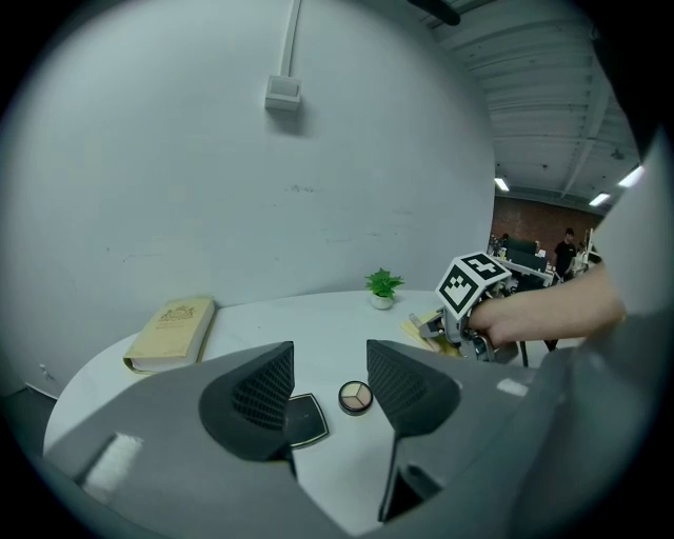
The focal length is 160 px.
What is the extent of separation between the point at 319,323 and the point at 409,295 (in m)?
0.317

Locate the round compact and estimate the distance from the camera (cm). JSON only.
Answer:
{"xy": [354, 396], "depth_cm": 18.6}

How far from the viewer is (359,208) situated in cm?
50.2

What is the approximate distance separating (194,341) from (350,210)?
52.1 centimetres

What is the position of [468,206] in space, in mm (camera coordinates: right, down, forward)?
(920, -411, 863)

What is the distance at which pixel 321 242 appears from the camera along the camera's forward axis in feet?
1.567

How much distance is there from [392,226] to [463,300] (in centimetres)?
46.0

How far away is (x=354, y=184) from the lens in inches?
18.44

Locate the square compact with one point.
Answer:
[303,418]

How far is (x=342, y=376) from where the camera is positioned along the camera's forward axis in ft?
0.767

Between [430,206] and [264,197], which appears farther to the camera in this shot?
[430,206]

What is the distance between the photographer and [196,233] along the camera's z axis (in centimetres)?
31.9

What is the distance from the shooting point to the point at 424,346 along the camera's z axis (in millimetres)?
286

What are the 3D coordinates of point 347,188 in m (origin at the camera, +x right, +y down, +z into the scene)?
(0.040, -0.241, 0.462)

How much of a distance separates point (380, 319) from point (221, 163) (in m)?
0.555

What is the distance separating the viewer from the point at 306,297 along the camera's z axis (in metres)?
0.482

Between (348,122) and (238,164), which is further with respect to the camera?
(348,122)

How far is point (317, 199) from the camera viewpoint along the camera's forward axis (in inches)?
17.07

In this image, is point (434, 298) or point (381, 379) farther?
point (434, 298)
